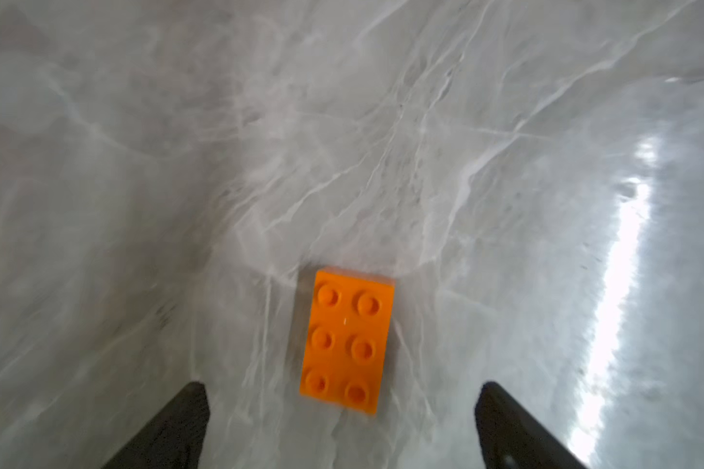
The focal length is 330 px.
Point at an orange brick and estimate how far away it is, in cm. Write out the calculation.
Location: (348, 339)
Endpoints: (306, 335), (386, 347)
Span in pixels = √((386 - 306)² + (347 - 335)²) = 81 px
Actual span ≈ 3.2 cm
Distance from the camera = focal length · actual span / span in pixels = 330 · 3.2 / 81 = 13.0 cm
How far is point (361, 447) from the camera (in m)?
0.146
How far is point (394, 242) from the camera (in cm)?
14.5
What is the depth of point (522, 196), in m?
0.135
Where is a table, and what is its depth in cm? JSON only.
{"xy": [79, 133], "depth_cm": 18.1}
